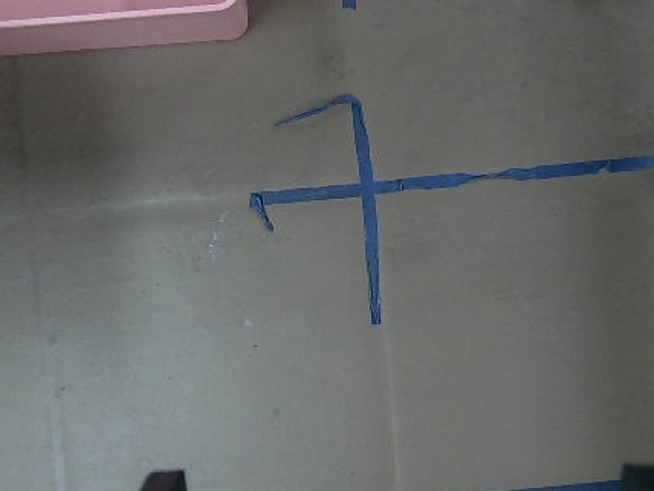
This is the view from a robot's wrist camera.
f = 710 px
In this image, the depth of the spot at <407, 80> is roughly 53 centimetres.
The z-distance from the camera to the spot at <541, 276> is 53 centimetres.
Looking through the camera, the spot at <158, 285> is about 54 centimetres away.
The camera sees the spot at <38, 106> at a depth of 53 centimetres.
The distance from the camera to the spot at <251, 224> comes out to 53 centimetres.
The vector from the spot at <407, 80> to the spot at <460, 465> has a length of 29 centimetres.
